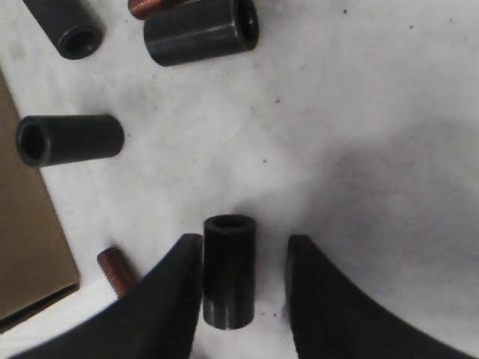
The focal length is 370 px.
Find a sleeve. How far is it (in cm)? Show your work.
Position in the image: (230, 273)
Opposite edges: (227, 329), (230, 215)
Span in pixels = √((230 − 227)² + (329 − 215)²) = 114 px
Actual span ≈ 3.6 cm
Distance = focal length × actual span / span in pixels = 370 × 3.6 / 114 = 11.7 cm
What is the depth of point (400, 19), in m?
0.10
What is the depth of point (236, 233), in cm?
11.3
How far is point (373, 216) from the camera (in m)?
0.11
